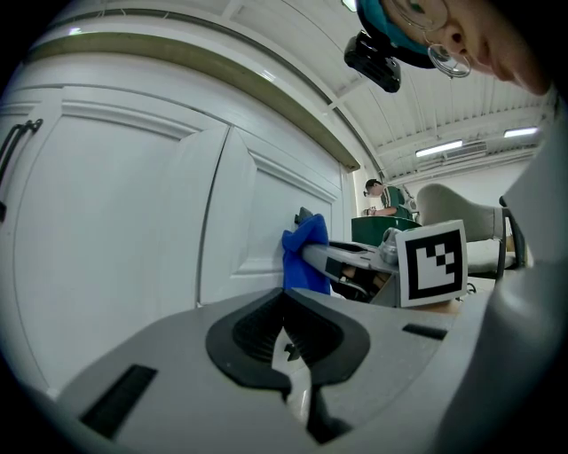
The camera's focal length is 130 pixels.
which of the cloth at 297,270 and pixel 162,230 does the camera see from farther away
My answer is the cloth at 297,270.
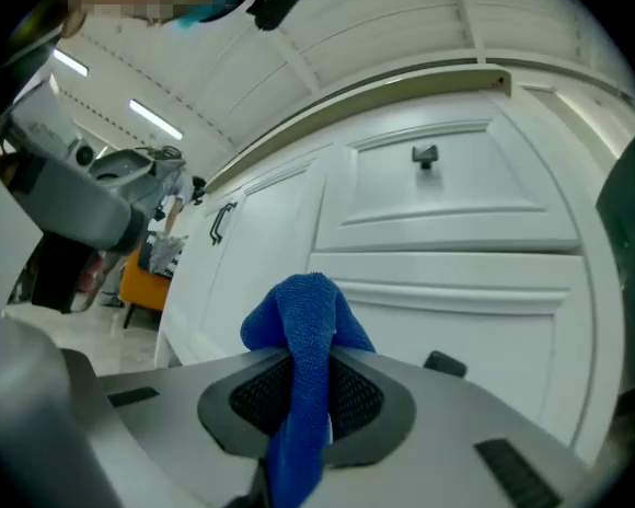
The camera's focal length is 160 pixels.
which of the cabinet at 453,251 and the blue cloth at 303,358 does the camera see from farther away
My answer is the cabinet.
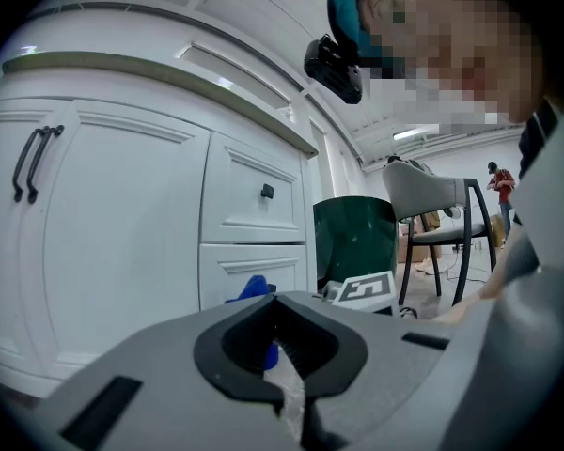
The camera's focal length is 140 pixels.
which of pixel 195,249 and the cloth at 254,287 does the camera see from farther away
My answer is pixel 195,249.
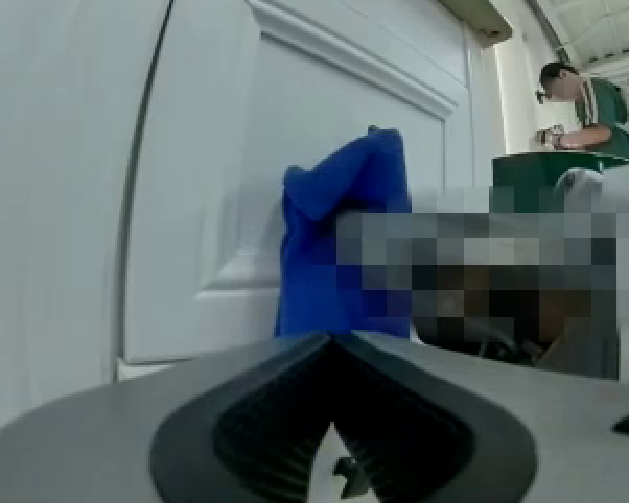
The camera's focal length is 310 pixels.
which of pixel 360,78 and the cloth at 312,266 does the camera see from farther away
My answer is pixel 360,78.
